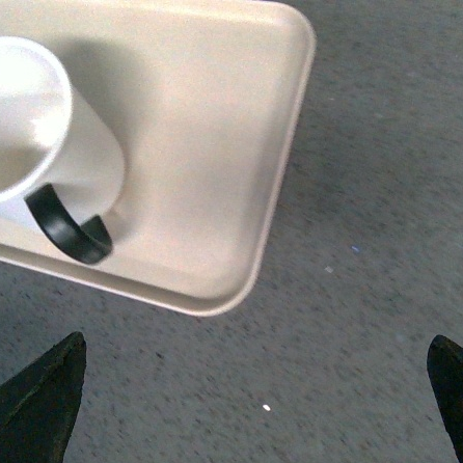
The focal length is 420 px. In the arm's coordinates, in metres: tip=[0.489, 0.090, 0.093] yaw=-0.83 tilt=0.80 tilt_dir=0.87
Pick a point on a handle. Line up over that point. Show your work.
Handle: pixel (85, 243)
Going straight down, the gripper lands at: (267, 358)
Offset right in the image ≈ -0.081 m
Offset up in the image ≈ 0.049 m
Image right, in the arm's axes = (cos(yaw), sin(yaw)) = (cos(-0.83), sin(-0.83)) = (0.675, -0.738)
Image up, in the arm's axes = (-sin(yaw), cos(yaw)) = (0.738, 0.675)
Move = offset right × image right + offset up × image up = -0.081 × (0.675, -0.738) + 0.049 × (0.738, 0.675) = (-0.019, 0.093) m
Goal = tip + move = (0.489, 0.090) + (-0.019, 0.093) = (0.470, 0.183) m
Length of the move = √((-0.019)² + 0.093²) = 0.095 m
Lined up before moving (within 0.02 m)? 0.095 ≥ 0.02, so no
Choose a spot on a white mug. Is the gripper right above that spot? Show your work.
White mug: pixel (51, 175)
Going straight down, the gripper lands at: (267, 358)
Offset right in the image ≈ -0.098 m
Offset up in the image ≈ 0.080 m
Image right, in the arm's axes = (cos(yaw), sin(yaw)) = (cos(-0.83), sin(-0.83)) = (0.675, -0.738)
Image up, in the arm's axes = (-sin(yaw), cos(yaw)) = (0.738, 0.675)
Move = offset right × image right + offset up × image up = -0.098 × (0.675, -0.738) + 0.080 × (0.738, 0.675) = (-0.007, 0.126) m
Goal = tip + move = (0.489, 0.090) + (-0.007, 0.126) = (0.482, 0.216) m
Length of the move = √((-0.007)² + 0.126²) = 0.126 m
Lined up (within 0.02 m)? 0.126 ≥ 0.02, so no
